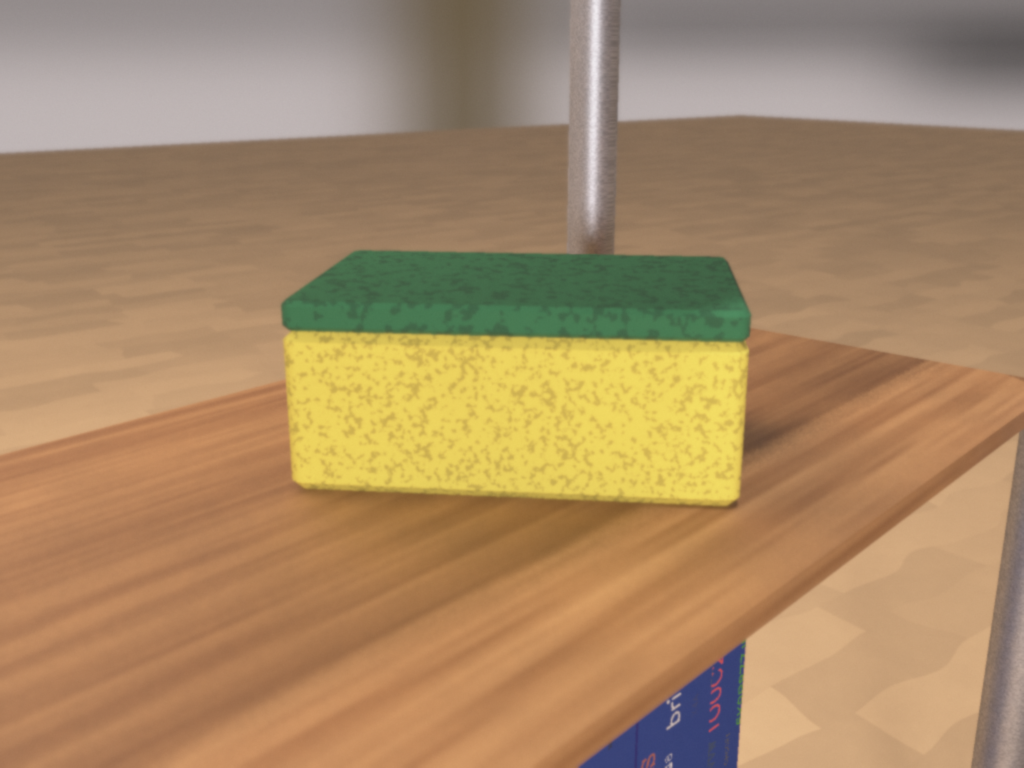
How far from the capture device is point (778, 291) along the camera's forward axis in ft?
5.152

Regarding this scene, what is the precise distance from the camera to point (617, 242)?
198.1cm

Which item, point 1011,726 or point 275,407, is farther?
point 1011,726

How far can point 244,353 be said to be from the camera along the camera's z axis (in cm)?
125.0

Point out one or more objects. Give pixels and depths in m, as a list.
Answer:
- sponge [520, 376]: 0.205 m

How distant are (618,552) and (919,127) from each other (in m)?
5.343

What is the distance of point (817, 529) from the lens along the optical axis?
7.87 inches

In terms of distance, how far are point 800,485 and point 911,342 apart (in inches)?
45.41

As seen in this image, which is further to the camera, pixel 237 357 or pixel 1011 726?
pixel 237 357

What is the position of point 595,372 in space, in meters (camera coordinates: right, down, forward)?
(0.016, -0.002, 0.203)

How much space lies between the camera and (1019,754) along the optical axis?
31.1 centimetres

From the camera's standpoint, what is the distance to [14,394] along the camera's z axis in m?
1.100

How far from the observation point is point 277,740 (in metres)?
0.139

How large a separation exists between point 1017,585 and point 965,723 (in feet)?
0.985

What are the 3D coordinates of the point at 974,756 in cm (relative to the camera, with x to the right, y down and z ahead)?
(13.8, 11.1, 32.2)

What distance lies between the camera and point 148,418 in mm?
262

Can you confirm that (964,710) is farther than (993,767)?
Yes

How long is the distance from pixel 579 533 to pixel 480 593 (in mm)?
29
